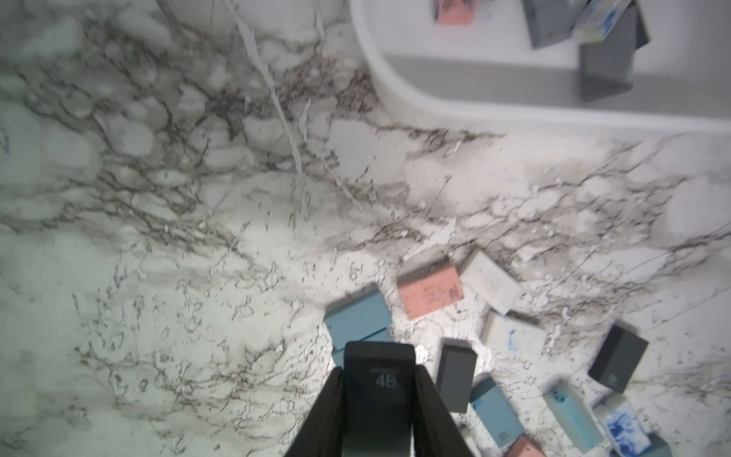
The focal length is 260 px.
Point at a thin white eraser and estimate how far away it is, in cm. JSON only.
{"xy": [508, 335], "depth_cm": 18.6}
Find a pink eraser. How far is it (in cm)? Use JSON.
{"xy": [427, 294], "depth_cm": 17.7}
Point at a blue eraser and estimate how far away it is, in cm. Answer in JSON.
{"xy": [488, 400], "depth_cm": 18.8}
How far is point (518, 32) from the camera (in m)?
0.169
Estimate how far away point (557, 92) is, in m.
0.175
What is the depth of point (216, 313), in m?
0.179
